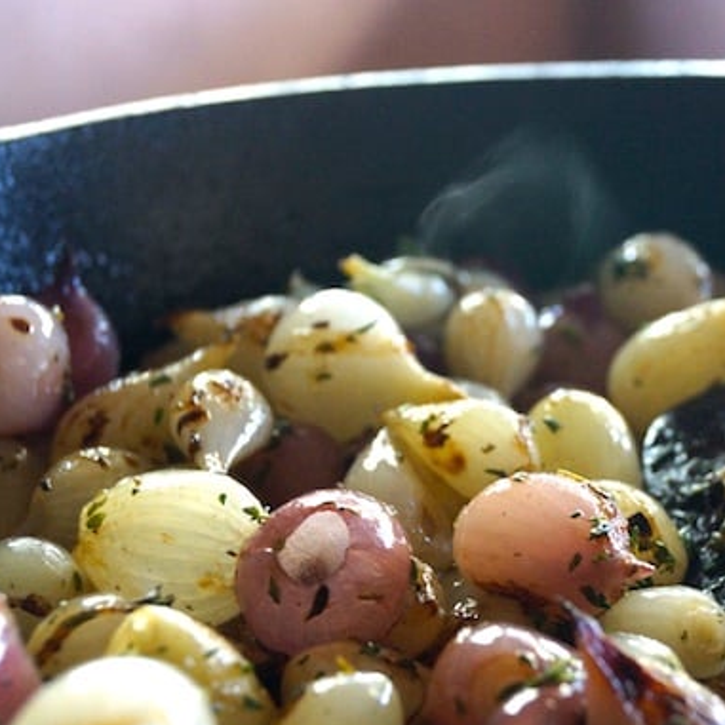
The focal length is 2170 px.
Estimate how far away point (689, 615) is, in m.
0.300
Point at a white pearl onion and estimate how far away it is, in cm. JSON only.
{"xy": [345, 366], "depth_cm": 34.9}
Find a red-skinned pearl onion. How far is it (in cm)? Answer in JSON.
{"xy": [324, 571], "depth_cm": 28.7}
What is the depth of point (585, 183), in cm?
44.2
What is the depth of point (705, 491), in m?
0.350
